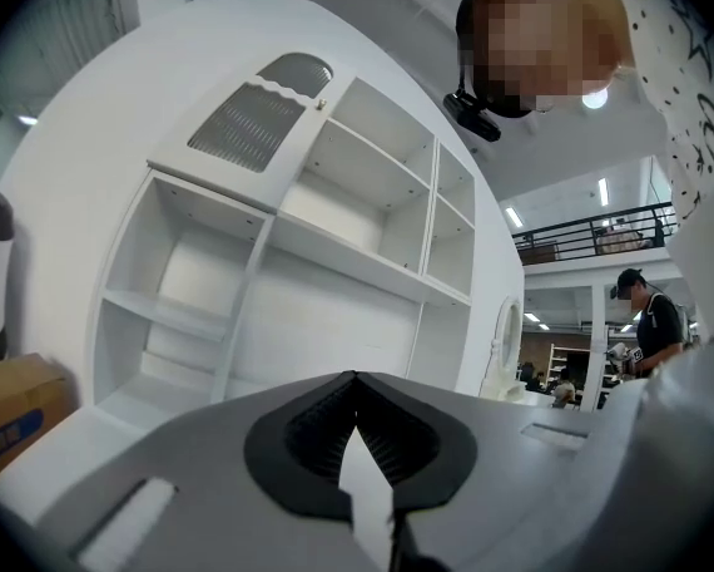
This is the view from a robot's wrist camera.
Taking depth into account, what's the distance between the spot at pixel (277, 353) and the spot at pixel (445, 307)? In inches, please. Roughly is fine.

It's about 26 in.

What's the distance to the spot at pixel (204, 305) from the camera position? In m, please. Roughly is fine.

The spot at pixel (204, 305) sits about 0.45 m away.

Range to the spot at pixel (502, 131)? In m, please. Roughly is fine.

2.83 m.

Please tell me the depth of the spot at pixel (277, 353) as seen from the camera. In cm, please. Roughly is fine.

55 cm from the camera.

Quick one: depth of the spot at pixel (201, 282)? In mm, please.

Close to 444 mm.

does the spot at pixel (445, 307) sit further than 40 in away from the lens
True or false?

false

